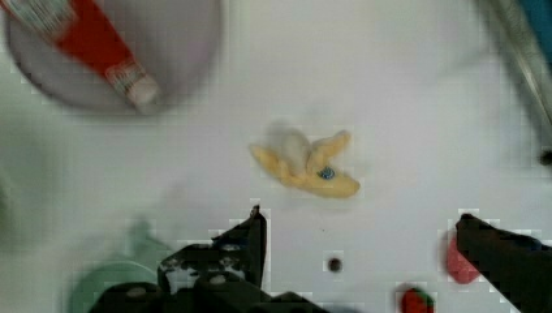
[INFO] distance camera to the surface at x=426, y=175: 479 mm.
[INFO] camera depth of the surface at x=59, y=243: 441 mm.
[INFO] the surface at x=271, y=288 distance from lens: 466 mm.
